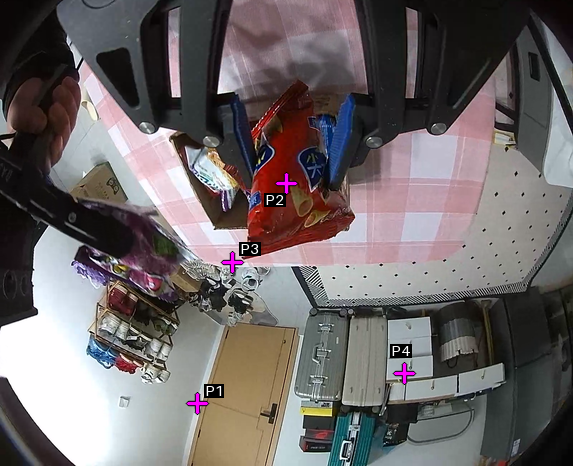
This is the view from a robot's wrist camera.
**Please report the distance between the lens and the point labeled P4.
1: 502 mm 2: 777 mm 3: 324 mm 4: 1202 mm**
4: 1202 mm

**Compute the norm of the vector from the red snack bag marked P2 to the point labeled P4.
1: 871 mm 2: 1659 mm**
2: 1659 mm

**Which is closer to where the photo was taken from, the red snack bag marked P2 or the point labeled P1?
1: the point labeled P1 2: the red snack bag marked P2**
2: the red snack bag marked P2

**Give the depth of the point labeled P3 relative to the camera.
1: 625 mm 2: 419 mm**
1: 625 mm

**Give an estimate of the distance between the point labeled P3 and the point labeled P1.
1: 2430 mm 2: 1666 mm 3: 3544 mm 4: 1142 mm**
1: 2430 mm

